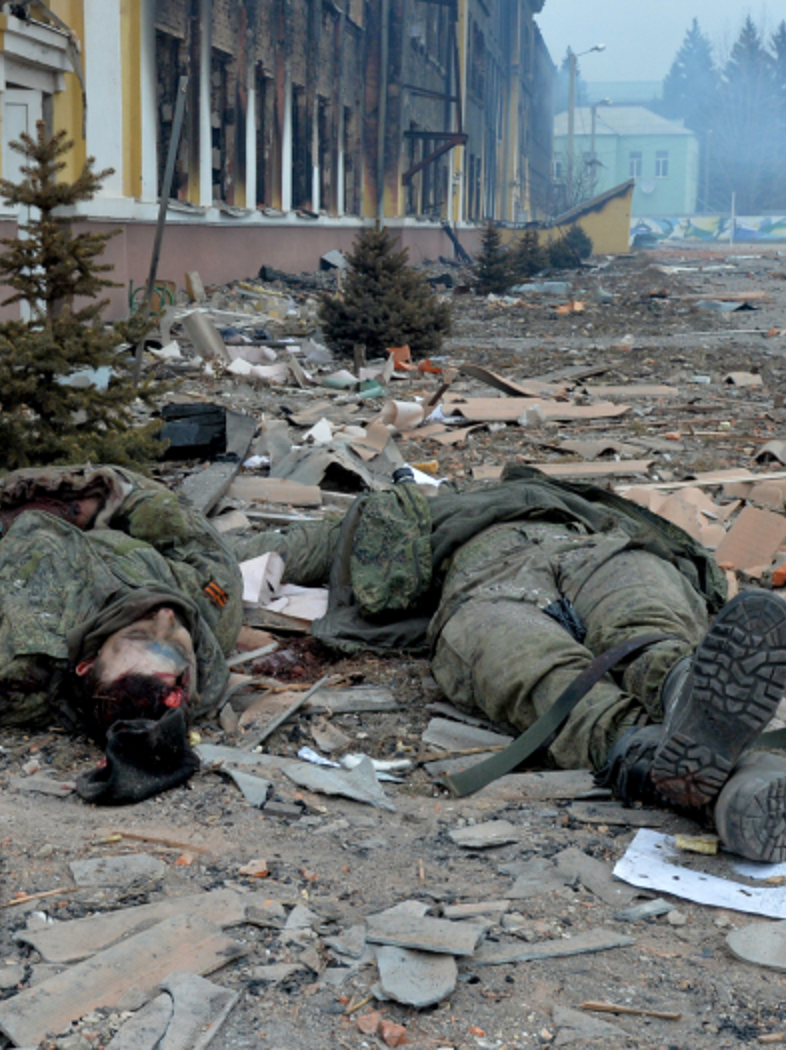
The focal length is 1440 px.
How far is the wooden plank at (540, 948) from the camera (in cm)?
250.8
